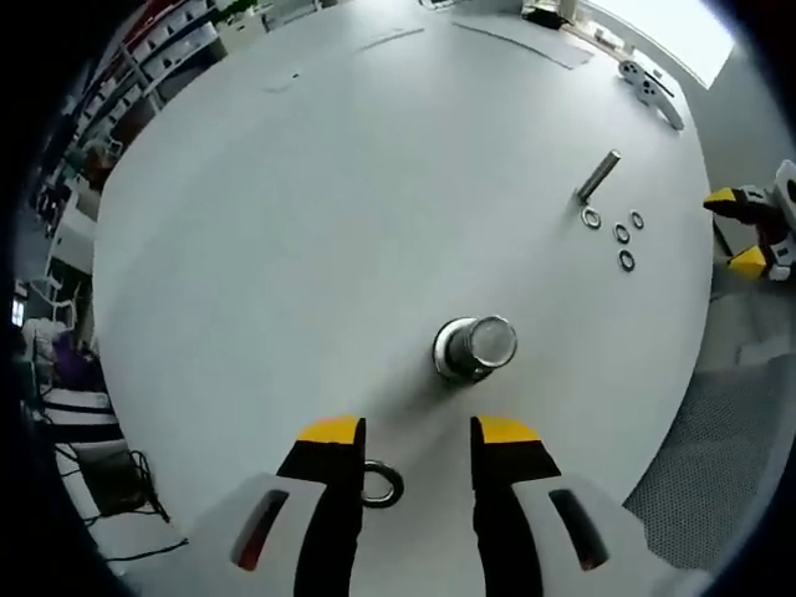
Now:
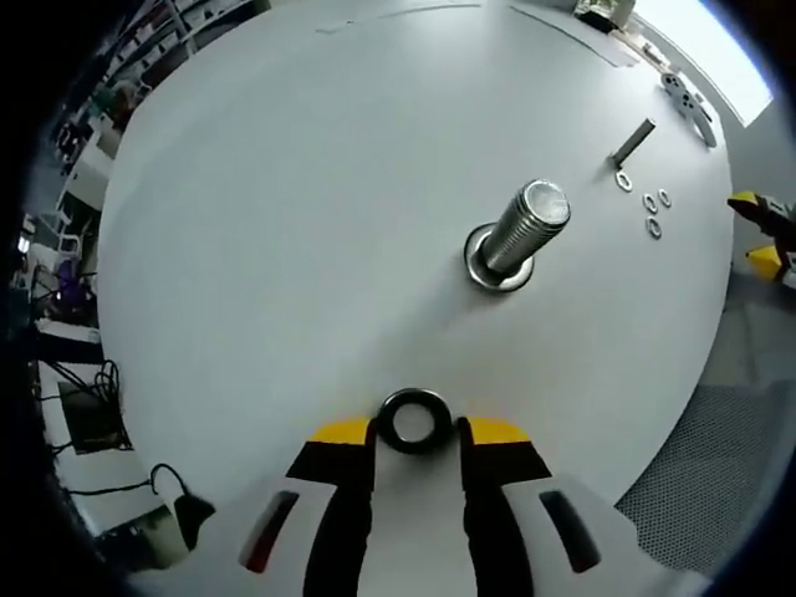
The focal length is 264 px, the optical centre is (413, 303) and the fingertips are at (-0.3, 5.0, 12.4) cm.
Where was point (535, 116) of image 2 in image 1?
[493, 165]
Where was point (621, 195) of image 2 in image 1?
[590, 234]
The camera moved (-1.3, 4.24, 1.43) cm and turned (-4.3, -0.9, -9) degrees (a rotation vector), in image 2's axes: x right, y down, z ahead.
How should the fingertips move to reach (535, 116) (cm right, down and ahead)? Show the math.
In image 1: (493, 165)
Lens distortion: too large to triangulate
Estimated depth ≈ 16.0 cm
Right of the camera ≈ 10.0 cm
Down from the camera ≈ -15.4 cm
Offset = (right, down, depth) − fingertips = (10.0, -15.4, 16.0) − (-0.3, 5.0, 12.4) = (10.3, -20.4, 3.6) cm
Between the fingers? no
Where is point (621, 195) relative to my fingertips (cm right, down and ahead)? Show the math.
In image 1: (590, 234)
Lens distortion: too large to triangulate
Estimated depth ≈ 14.8 cm
Right of the camera ≈ 16.5 cm
Down from the camera ≈ -8.5 cm
Offset = (right, down, depth) − fingertips = (16.5, -8.5, 14.8) − (-0.3, 5.0, 12.4) = (16.8, -13.5, 2.4) cm
Between the fingers? no
